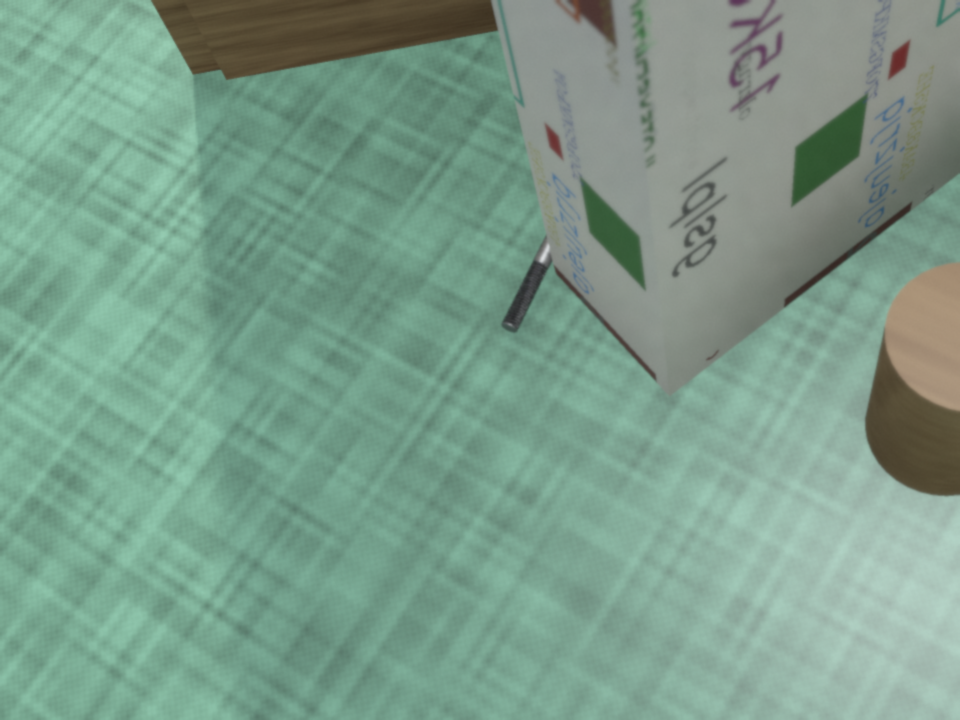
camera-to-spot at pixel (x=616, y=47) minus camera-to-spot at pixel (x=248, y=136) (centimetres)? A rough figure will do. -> -15 cm
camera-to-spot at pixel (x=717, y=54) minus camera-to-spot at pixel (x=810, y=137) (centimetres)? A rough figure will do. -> -4 cm
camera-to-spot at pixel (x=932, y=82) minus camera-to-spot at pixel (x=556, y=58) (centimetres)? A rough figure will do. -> 4 cm
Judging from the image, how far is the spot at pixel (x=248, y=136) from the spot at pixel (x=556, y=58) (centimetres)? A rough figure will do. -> 14 cm
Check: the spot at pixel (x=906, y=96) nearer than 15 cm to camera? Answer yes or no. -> no
